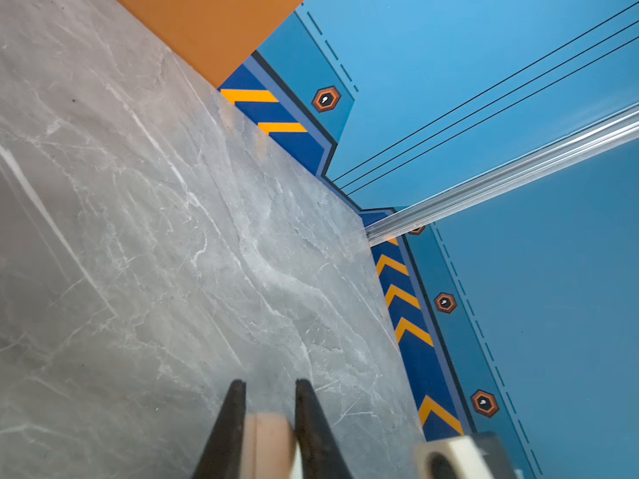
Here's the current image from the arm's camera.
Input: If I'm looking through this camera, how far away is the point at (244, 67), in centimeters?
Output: That's 39.2 centimeters.
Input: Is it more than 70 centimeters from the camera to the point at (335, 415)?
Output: No
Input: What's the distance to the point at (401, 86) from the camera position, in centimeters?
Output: Maybe 49.2 centimeters.
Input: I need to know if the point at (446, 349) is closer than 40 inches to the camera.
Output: Yes
